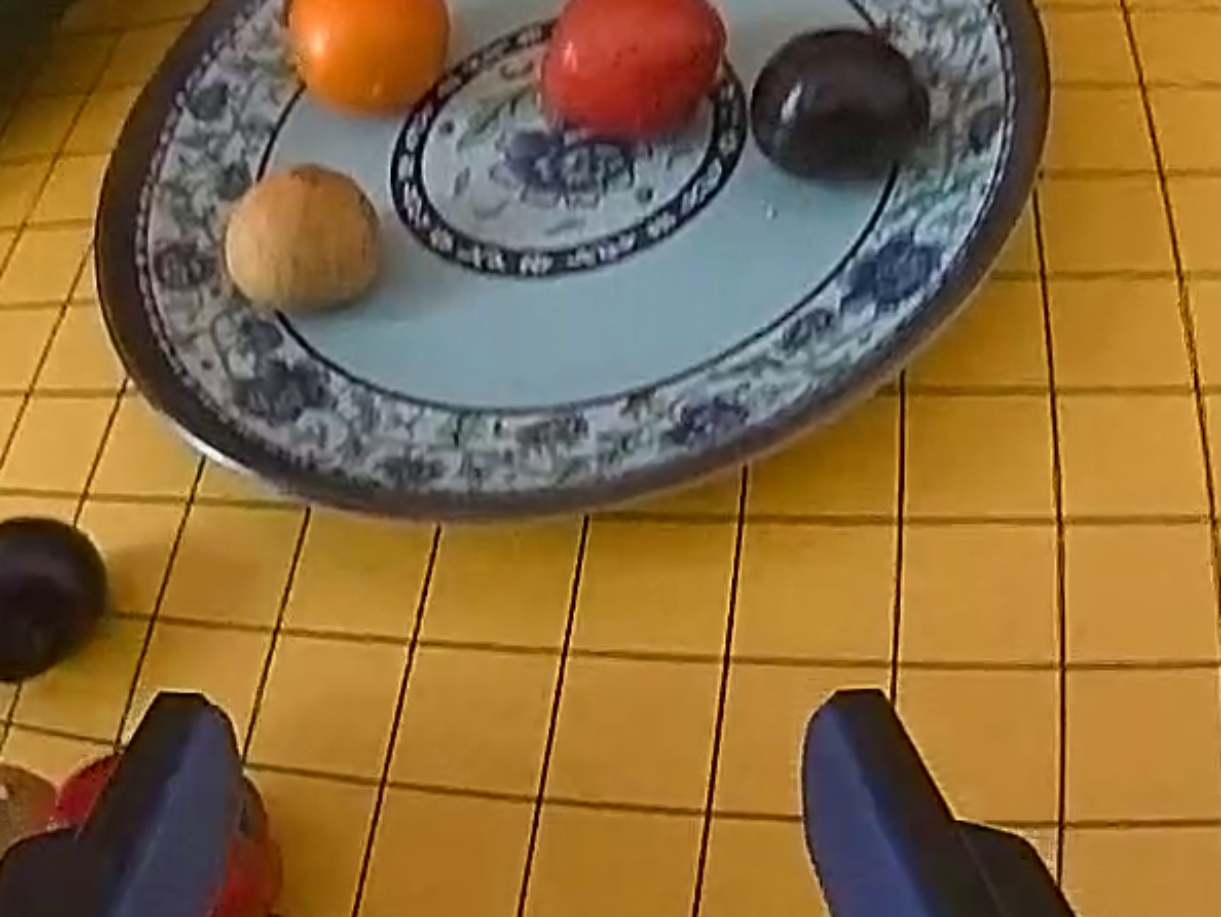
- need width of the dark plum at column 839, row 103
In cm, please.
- 2.9 cm
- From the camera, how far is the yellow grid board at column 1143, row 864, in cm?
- 14.1 cm
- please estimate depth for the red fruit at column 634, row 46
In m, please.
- 0.206 m
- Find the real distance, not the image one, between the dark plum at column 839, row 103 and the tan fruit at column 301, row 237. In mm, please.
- 91 mm
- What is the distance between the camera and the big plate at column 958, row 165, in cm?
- 19.8 cm
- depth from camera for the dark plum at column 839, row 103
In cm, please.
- 19.2 cm
